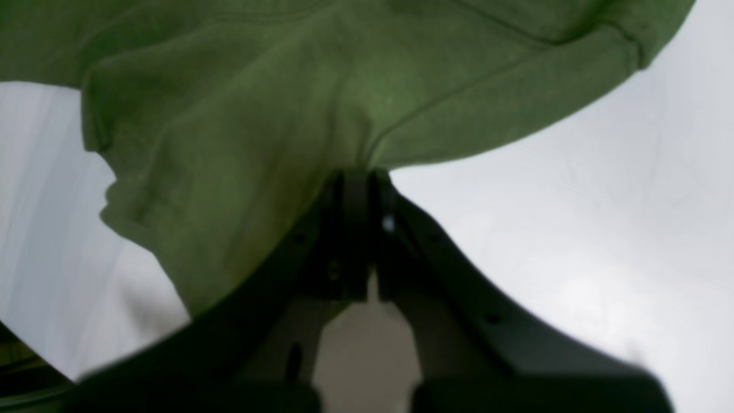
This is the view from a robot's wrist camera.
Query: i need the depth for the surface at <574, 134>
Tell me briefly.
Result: Roughly 15.4 centimeters from the viewpoint.
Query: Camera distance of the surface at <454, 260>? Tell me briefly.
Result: Roughly 7.2 centimeters from the viewpoint.
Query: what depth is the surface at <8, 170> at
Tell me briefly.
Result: The surface at <8, 170> sits about 19.2 centimeters away.
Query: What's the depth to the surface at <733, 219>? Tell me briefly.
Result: Roughly 14.3 centimeters.
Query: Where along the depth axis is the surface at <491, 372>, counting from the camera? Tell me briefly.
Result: 5.2 centimeters.
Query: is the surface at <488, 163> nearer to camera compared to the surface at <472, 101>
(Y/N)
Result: N
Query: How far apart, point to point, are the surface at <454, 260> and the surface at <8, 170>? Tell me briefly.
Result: Around 27.4 centimeters.
